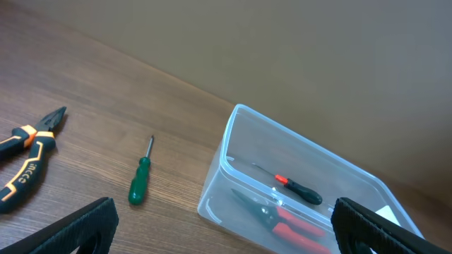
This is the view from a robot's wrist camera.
If you scatter-plot the objects' pixel coordinates on matplotlib's default y-up axes without inverting them, which of the screwdriver located at (138, 185) or the pliers located at (35, 137) is plotted lower?
the pliers
Knock the pliers located at (35, 137) into the screwdriver located at (138, 185): which way does the screwdriver located at (138, 185) go on camera, left or right?
right
If pixel rows were numbered from the bottom of the photo upward, which of the pliers located at (35, 137) or the screwdriver located at (138, 185) would sit on a lower-numbered row?
the screwdriver
After mirroring the image horizontally, which of the two has the larger x coordinate, the pliers located at (35, 137) or the screwdriver located at (138, 185)?
the pliers
